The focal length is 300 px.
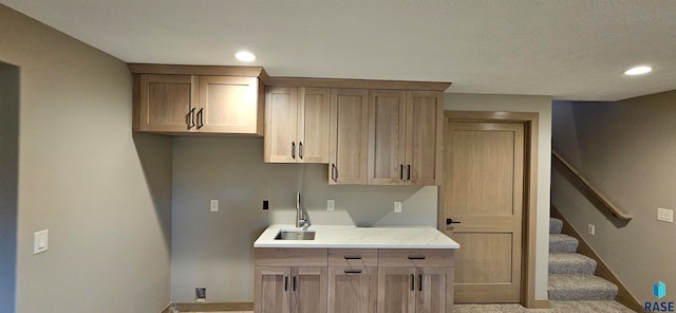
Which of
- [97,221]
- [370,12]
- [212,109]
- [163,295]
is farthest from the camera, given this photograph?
[163,295]

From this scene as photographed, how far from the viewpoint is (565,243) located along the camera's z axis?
12.1ft

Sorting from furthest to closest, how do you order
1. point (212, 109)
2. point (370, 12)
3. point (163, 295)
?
point (163, 295)
point (212, 109)
point (370, 12)

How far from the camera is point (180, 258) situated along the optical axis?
297 cm

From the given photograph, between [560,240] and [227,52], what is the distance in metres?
4.19

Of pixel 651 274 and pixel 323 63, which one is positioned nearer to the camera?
pixel 323 63

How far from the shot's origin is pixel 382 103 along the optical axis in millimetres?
2680

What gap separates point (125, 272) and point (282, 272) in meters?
1.17

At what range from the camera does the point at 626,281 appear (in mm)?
3127

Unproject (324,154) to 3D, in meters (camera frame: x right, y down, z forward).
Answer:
(-0.12, -0.01, 2.68)

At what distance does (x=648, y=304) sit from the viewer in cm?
290

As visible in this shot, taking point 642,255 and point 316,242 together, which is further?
point 642,255

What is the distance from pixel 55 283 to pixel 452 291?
264 centimetres

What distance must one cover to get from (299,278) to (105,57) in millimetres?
2093

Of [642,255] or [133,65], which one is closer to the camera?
[133,65]

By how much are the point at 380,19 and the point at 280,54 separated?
2.65 feet

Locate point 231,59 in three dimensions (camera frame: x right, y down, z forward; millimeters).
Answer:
(-749, -682, 2145)

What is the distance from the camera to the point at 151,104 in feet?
7.74

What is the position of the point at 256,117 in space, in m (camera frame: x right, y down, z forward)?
(-0.64, -0.30, 2.39)

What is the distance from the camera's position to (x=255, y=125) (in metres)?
2.39

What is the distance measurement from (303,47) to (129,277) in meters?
2.17

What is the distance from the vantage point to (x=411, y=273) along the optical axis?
7.98 feet

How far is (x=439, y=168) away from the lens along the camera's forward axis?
2.71 metres
